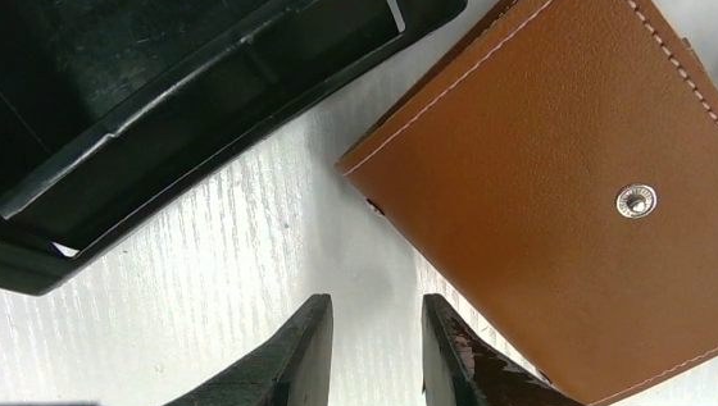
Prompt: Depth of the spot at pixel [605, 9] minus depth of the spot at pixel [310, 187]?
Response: -2.1 inches.

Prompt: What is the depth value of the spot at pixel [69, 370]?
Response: 6.7 inches.

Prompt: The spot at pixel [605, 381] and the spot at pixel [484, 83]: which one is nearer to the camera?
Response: The spot at pixel [484, 83].

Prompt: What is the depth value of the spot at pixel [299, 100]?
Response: 4.8 inches.

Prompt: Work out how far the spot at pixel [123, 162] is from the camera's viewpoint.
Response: 4.6 inches.

